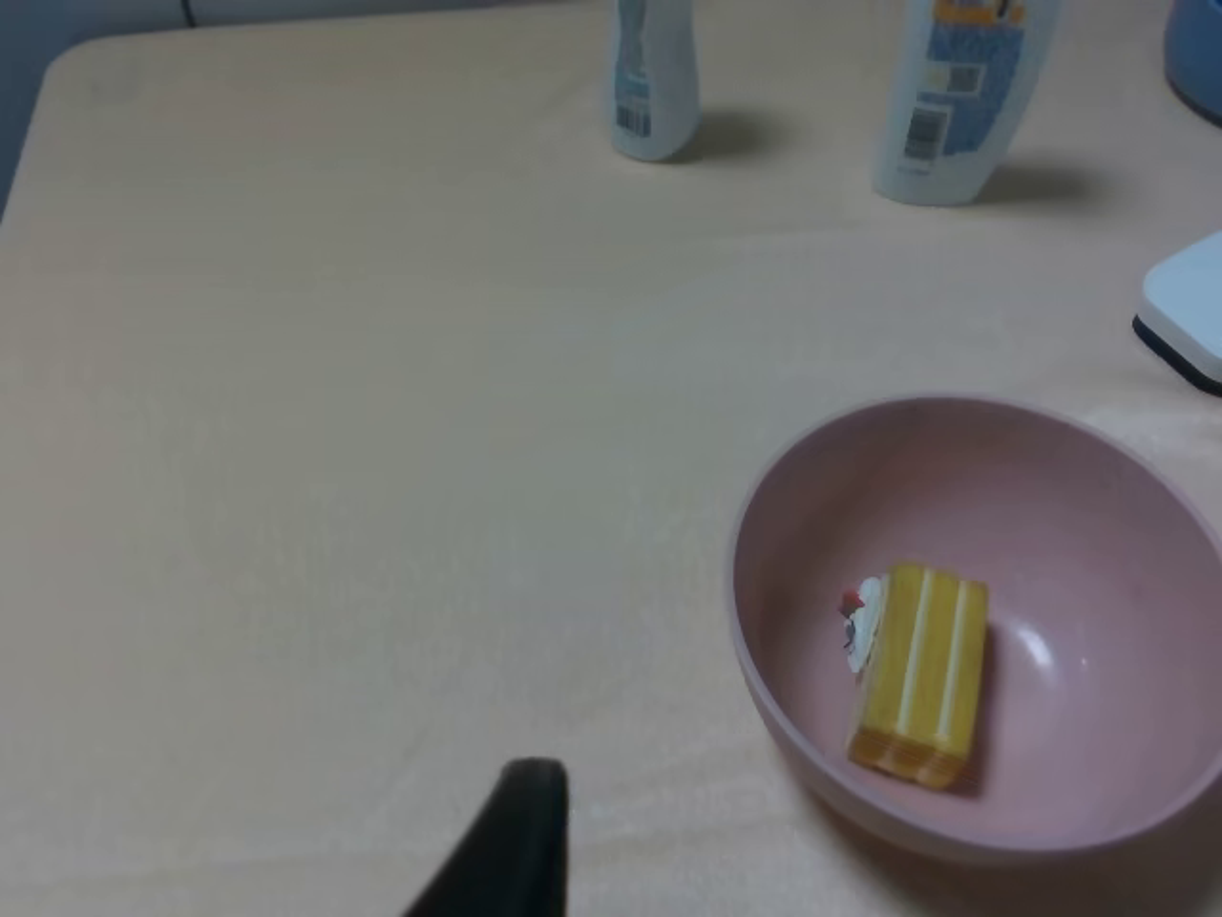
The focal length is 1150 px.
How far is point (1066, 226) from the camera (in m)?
0.552
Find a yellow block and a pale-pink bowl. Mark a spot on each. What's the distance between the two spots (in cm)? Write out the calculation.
Yellow block: at (921, 673), depth ~ 37.4 cm
Pale-pink bowl: at (764, 553), depth ~ 38.7 cm
Difference across the image ~ 6.1 cm
Depth difference = 38.7 - 37.4 = 1.3 cm
Distance = sqrt(difference across the image**2 + depth difference**2) = sqrt(6.1**2 + 1.3**2) = 6.2 cm
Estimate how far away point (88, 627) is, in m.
0.429
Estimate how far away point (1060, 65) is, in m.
0.629
